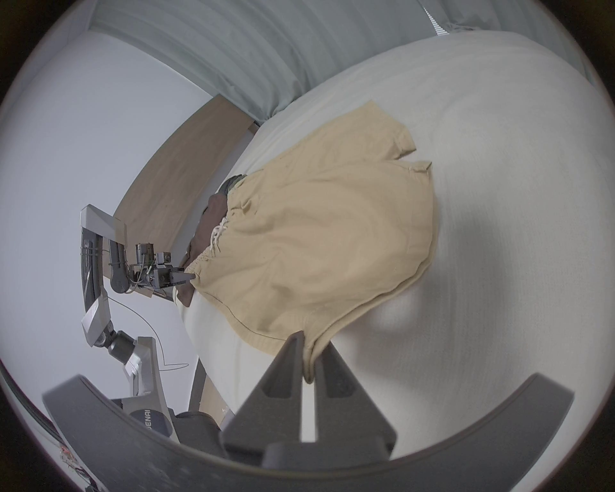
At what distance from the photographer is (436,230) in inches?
4.62

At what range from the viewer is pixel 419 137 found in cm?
16.5

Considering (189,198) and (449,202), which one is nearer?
(449,202)

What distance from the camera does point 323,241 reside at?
0.18m

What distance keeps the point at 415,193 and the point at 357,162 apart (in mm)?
81

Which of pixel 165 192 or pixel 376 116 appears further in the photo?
pixel 165 192

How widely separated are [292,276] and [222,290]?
167 millimetres

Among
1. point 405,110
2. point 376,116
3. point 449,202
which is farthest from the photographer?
point 376,116

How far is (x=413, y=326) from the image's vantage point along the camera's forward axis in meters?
0.10

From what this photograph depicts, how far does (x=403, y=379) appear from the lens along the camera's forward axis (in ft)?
0.30

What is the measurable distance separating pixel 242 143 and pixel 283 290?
134.0 centimetres

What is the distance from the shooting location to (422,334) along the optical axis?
3.88 inches

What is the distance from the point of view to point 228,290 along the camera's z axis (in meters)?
0.26

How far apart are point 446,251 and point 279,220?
0.663ft

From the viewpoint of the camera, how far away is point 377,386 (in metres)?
0.10

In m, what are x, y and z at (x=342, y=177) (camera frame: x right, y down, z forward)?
(0.042, -0.080, 0.181)

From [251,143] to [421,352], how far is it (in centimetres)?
129.5

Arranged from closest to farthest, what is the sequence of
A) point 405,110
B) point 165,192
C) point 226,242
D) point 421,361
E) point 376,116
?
point 421,361
point 405,110
point 376,116
point 226,242
point 165,192

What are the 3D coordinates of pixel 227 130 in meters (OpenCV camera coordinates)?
(-0.595, -0.873, 1.020)

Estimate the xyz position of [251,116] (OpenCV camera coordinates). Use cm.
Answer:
(-45.6, -108.1, 112.3)

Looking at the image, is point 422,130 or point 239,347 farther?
point 239,347

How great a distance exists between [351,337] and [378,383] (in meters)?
0.04

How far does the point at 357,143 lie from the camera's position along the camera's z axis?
0.23 m
